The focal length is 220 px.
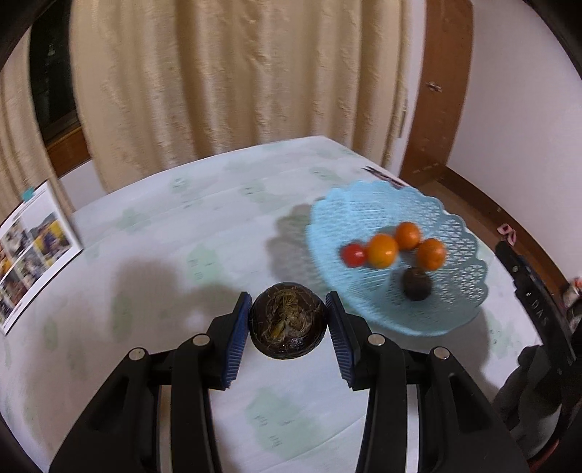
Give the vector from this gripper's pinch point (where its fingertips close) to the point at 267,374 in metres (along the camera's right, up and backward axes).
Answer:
(-0.018, -0.082, -0.038)

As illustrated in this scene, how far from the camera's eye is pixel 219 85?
53.4cm

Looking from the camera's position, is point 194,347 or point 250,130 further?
point 250,130

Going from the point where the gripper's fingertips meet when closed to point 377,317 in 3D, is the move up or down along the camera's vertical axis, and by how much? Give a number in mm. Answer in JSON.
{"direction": "down", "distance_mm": 25}

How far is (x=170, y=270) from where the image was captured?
244mm

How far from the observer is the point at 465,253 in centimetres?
21.4

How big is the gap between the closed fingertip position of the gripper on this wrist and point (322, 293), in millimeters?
105

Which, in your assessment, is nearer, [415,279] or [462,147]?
[415,279]

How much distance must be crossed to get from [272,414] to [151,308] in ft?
0.549

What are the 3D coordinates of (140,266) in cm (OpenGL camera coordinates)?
(-19.5, -3.4, -24.6)

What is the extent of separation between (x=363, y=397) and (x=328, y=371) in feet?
0.135

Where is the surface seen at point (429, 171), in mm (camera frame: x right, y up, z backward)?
(1329, 653, -1749)

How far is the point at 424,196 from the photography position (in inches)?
10.45

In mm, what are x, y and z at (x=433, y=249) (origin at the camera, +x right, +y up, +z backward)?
(168, -10, -222)

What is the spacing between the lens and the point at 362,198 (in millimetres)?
284

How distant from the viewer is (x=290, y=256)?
26.4 cm

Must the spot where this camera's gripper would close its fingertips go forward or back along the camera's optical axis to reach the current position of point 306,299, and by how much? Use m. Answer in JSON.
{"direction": "back", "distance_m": 0.022}

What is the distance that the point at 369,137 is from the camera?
83.9 centimetres

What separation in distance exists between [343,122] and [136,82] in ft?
2.381

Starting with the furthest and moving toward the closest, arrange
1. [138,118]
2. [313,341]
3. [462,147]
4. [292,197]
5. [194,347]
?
[462,147]
[138,118]
[292,197]
[313,341]
[194,347]

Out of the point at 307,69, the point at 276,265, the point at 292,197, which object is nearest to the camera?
the point at 276,265

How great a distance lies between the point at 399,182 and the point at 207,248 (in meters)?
0.369

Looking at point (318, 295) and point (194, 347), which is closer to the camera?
point (194, 347)

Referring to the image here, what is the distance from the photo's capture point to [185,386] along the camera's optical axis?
51 millimetres

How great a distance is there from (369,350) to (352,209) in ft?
0.761

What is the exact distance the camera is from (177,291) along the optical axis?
22.4cm

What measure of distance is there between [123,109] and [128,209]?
0.331 m
